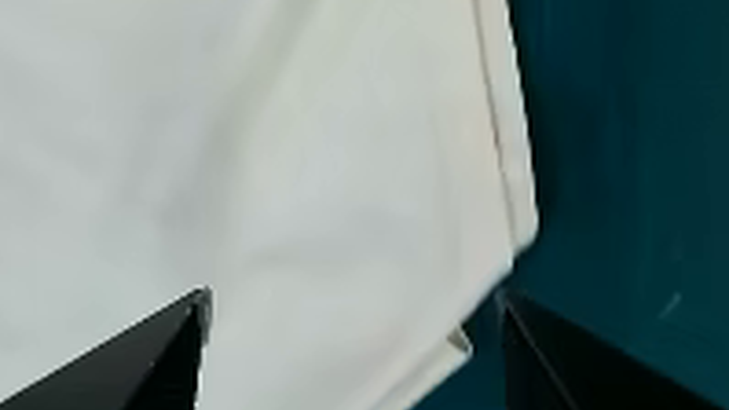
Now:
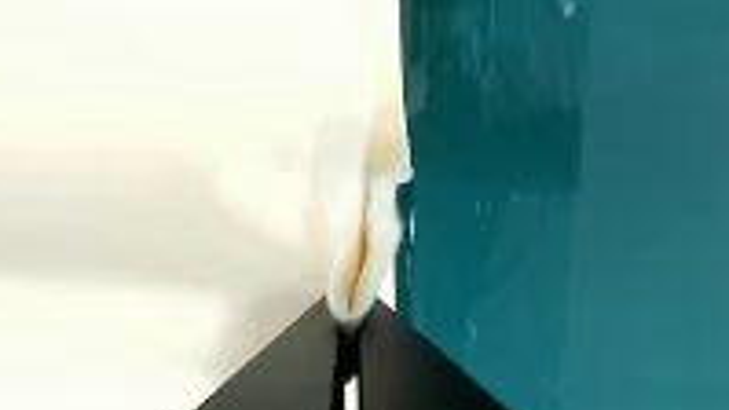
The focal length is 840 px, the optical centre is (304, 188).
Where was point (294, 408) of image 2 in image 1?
on the gripper
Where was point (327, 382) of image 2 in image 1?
on the gripper
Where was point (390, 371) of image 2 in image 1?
on the gripper
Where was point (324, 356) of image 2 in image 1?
on the gripper
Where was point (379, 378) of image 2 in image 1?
on the gripper
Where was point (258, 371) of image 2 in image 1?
on the gripper
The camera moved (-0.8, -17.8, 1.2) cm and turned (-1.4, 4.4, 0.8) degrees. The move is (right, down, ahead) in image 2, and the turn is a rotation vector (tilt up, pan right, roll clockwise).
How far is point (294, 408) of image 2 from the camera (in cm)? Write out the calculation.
In image 1: it moves with the camera, so can't triangulate
Estimated depth ≈ 11.5 cm
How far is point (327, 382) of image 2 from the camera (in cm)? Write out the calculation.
In image 1: it moves with the camera, so can't triangulate
Estimated depth ≈ 12.3 cm
